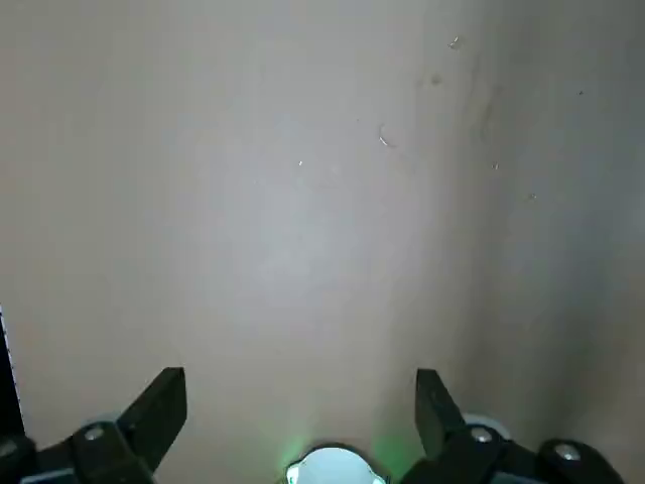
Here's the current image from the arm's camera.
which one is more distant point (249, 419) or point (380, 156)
point (249, 419)
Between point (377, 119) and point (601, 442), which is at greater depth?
point (601, 442)
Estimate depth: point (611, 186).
21.6 in
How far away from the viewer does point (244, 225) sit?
25.0 in
